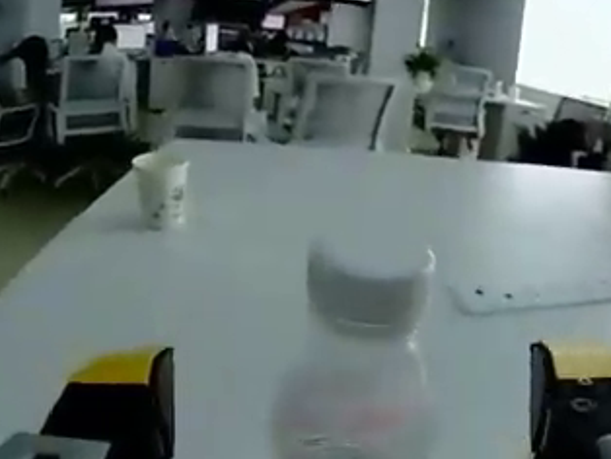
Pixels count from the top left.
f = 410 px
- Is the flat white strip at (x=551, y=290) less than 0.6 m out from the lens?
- yes
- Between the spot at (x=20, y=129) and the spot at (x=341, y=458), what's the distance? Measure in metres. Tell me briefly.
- roughly 2.91 m
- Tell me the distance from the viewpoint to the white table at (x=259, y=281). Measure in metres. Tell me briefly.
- Close to 0.41 m.
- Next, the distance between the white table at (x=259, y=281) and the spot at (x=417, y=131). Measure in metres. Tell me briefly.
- Straight line: 2.92 m.
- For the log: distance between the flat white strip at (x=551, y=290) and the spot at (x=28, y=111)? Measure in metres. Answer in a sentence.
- They're about 2.85 m apart.
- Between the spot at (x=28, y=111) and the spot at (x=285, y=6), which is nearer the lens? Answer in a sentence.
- I'd say the spot at (x=28, y=111).
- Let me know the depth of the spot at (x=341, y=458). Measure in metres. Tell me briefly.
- About 0.11 m from the camera.
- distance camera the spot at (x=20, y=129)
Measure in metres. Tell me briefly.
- Around 2.19 m.
